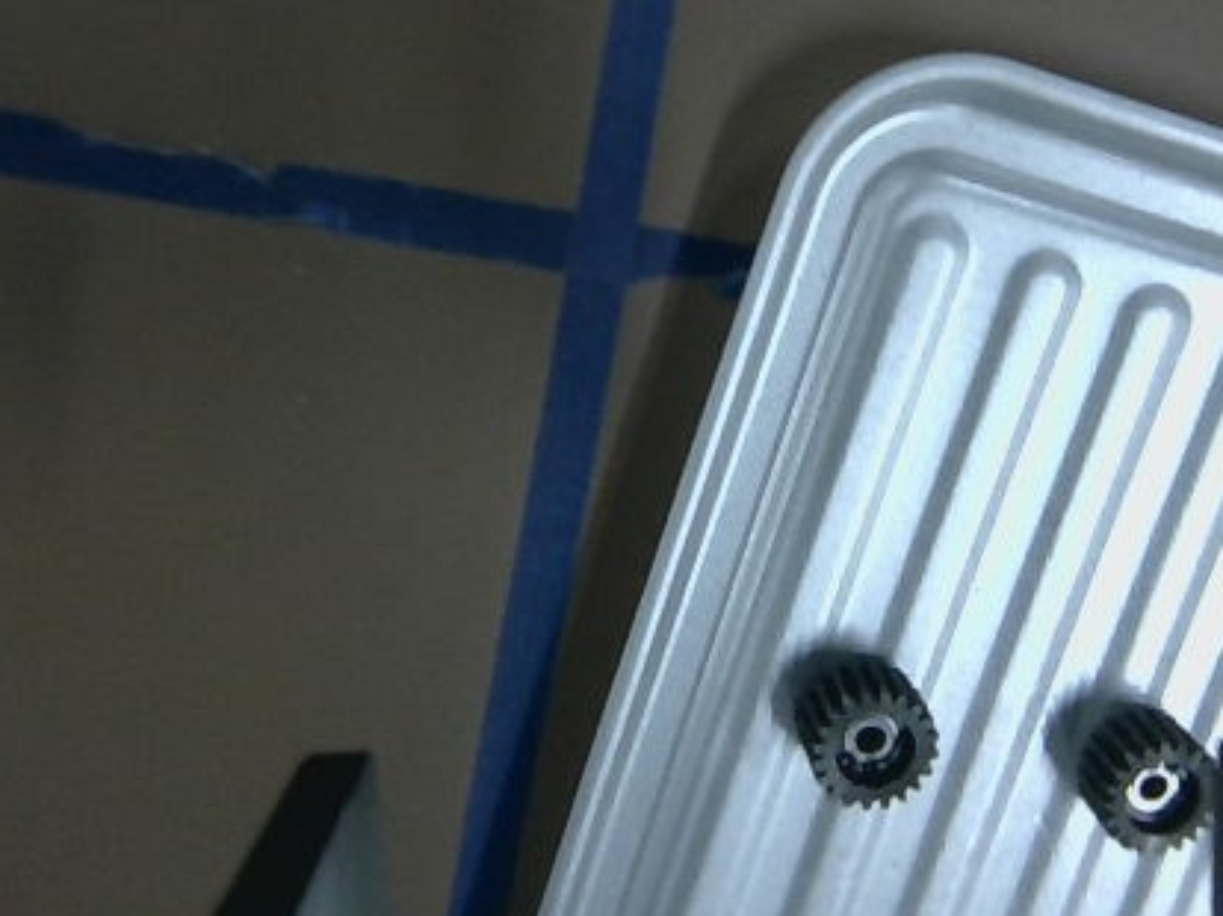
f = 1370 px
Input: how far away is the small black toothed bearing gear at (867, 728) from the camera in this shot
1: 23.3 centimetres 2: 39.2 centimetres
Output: 1
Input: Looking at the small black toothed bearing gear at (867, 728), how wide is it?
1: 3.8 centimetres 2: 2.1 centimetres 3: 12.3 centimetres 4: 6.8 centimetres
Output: 2
